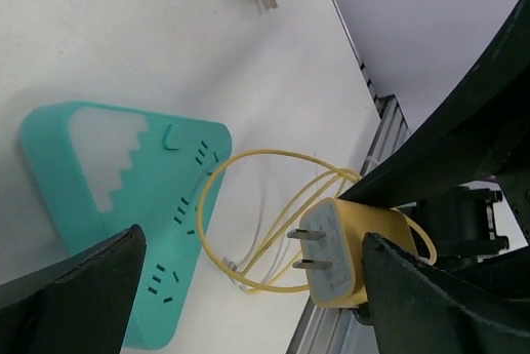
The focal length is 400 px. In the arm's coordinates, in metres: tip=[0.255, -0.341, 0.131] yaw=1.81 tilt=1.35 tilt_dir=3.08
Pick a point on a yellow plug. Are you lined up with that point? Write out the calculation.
Yellow plug: at (333, 227)
Where the gripper would land if it went straight down: (86, 264)
Gap right in the image ≈ 0.025 m
Gap up in the image ≈ 0.006 m
Image right, in the arm's axes = (cos(yaw), sin(yaw)) = (cos(1.81), sin(1.81)) = (-0.237, 0.972)
Image up, in the arm's axes = (-sin(yaw), cos(yaw)) = (-0.972, -0.237)
Move = gap right × image right + gap up × image up = 0.025 × (-0.237, 0.972) + 0.006 × (-0.972, -0.237) = (-0.012, 0.023) m
Goal = tip + move = (0.255, -0.341) + (-0.012, 0.023) = (0.243, -0.318) m
Length of the move = √((-0.012)² + 0.023²) = 0.026 m
Lined up (within 0.02 m)? 0.026 ≥ 0.02, so no
